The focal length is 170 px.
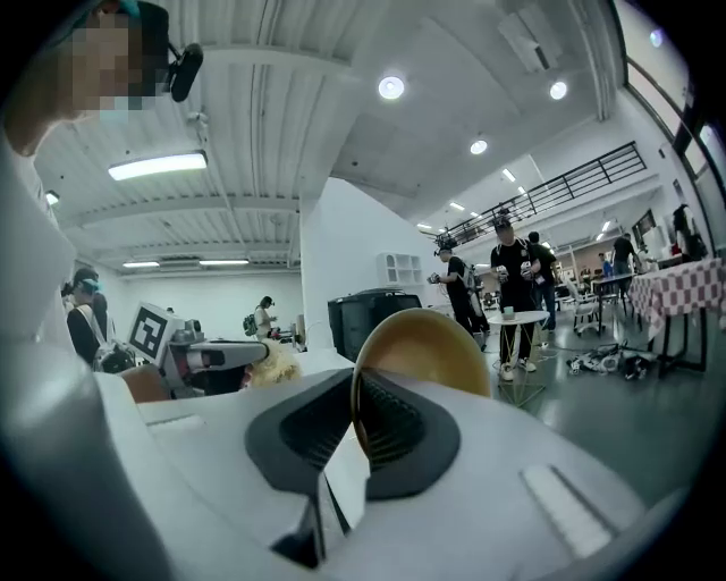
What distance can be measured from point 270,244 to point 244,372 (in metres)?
4.038

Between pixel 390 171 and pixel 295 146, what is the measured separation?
4.787 m

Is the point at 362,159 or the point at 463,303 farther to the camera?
the point at 362,159

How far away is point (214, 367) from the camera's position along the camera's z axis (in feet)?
0.550

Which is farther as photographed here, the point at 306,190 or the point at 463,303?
the point at 463,303

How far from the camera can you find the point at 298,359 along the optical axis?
4.677 feet

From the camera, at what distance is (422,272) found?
354.0 centimetres

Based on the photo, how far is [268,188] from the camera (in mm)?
2040

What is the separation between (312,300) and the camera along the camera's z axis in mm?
1839

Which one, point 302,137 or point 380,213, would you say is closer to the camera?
point 302,137

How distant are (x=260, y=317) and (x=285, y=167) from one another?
265.3 cm

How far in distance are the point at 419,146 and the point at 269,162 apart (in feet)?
15.547

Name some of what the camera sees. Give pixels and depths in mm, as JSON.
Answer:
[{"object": "bowl", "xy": [429, 345], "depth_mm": 136}]

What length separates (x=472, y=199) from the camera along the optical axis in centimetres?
543.9

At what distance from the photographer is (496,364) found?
1656mm

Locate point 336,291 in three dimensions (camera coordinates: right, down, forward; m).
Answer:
(-0.346, 0.096, 2.597)

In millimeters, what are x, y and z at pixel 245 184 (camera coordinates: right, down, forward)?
(-1501, -1331, 1841)

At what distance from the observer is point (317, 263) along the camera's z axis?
6.379ft
